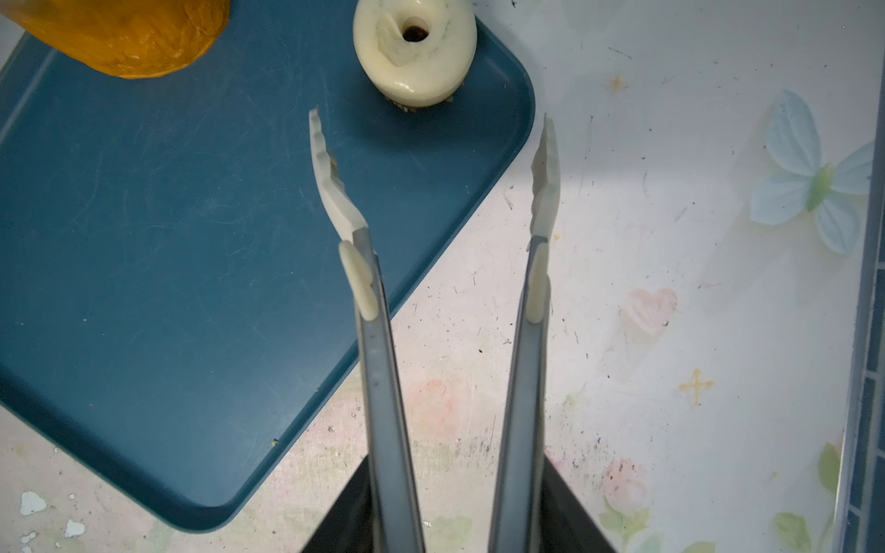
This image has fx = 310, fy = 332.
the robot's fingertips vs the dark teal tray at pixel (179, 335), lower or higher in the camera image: lower
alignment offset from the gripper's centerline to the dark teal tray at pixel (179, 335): left: 18.5 centimetres / down: 3.6 centimetres
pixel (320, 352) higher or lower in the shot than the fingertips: higher
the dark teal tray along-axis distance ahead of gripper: 12.0 centimetres
